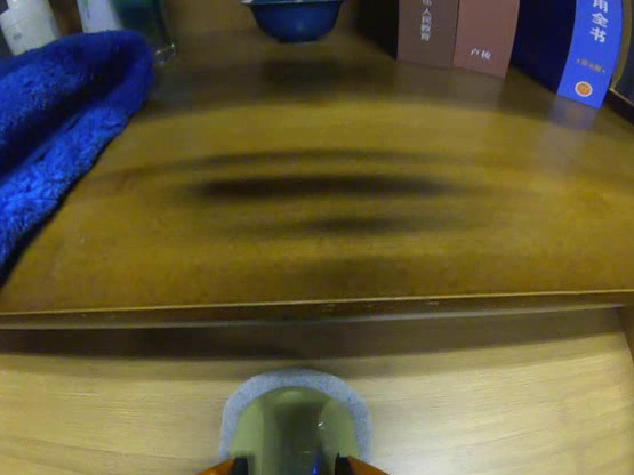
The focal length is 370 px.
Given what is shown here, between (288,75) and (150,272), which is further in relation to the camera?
(288,75)

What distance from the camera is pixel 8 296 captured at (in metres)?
0.09

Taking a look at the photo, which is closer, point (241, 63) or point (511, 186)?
point (511, 186)

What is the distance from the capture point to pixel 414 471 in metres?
0.14

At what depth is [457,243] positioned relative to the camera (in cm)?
9.7

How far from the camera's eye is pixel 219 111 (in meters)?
0.16

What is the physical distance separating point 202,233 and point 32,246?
66 mm

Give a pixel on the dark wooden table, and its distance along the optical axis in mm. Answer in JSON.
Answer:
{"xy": [352, 223], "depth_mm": 103}

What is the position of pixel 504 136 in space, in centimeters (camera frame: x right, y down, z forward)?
(8.0, -5.4, 14.3)

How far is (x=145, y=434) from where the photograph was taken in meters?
0.16

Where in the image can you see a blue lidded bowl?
(295, 8)

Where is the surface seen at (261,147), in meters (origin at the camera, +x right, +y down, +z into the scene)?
(-0.019, -0.038, 0.132)

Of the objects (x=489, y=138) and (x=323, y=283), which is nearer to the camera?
(x=323, y=283)

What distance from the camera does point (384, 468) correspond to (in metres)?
0.15

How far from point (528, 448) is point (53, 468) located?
11.00 inches

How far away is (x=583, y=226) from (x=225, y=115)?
0.15m

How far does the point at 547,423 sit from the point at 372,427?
0.10 meters

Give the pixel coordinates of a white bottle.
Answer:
(26, 10)

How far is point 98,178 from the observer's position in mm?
128

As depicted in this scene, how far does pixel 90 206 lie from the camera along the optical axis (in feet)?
0.38
